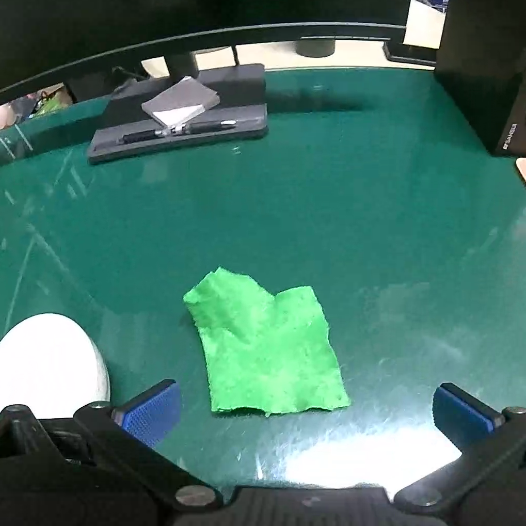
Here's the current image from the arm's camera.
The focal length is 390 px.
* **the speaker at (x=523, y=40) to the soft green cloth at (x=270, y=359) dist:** 37.7 cm
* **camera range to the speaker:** 27.2 cm
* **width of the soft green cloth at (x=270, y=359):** 9.1 cm
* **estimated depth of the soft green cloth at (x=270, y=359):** 26.8 cm
